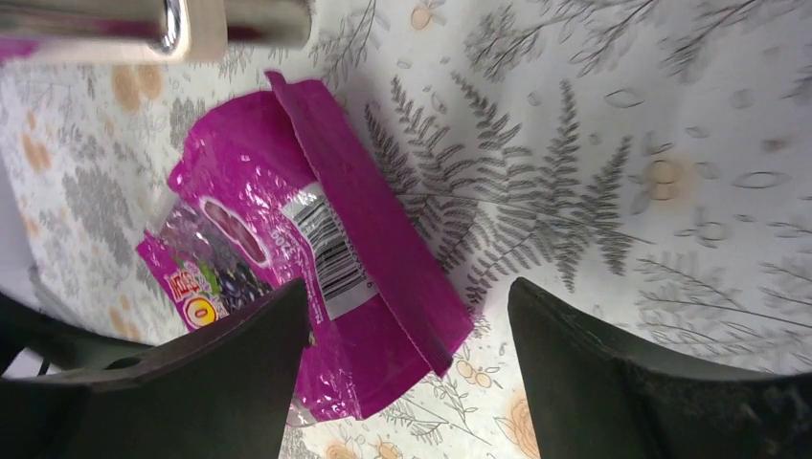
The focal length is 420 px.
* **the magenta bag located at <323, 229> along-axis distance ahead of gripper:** 1.5 centimeters
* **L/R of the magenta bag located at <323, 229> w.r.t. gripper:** left
